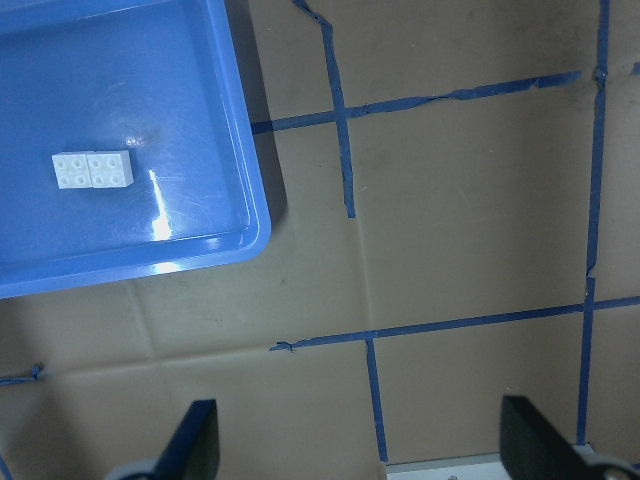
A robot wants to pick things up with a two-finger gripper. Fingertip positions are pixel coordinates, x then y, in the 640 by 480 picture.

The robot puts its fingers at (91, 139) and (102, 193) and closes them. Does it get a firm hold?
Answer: Yes

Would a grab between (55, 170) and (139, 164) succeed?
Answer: Yes

